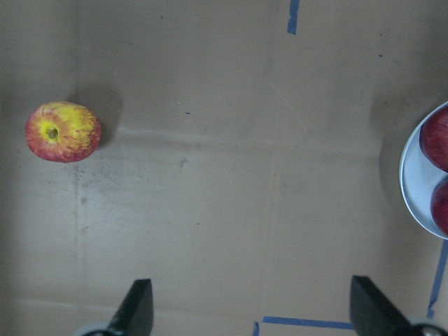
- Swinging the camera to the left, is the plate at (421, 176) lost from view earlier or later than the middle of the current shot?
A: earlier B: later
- A
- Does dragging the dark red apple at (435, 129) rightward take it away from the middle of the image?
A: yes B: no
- A
